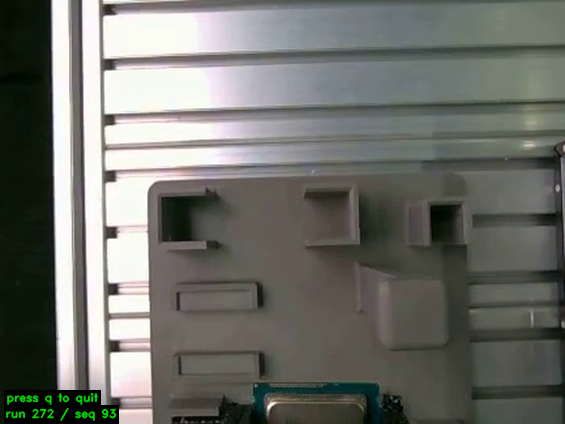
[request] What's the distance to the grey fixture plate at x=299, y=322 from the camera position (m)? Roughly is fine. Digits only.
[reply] 0.35
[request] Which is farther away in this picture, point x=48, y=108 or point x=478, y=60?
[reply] point x=48, y=108
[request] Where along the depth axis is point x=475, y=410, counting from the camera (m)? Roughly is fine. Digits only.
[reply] 0.35
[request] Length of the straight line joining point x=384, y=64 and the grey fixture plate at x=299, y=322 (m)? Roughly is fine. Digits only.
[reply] 0.19
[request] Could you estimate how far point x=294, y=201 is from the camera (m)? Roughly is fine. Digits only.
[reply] 0.35
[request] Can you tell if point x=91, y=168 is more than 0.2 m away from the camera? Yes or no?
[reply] Yes
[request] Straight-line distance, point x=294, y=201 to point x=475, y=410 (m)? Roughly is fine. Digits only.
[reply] 0.19
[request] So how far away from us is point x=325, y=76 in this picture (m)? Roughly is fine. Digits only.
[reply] 0.37
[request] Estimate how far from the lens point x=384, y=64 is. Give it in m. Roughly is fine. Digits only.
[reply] 0.37
